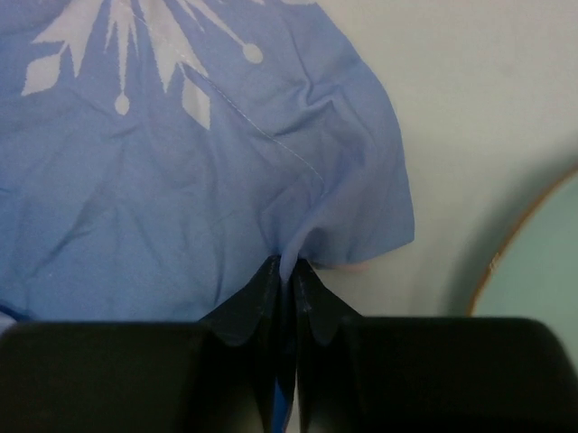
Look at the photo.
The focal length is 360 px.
| point 157,55 camera range | 5.4in |
| depth reading for point 485,212 | 6.1in |
| dist point 23,82 to point 485,212 | 7.6in |
| sensor-to-point 366,290 distance | 6.1in |
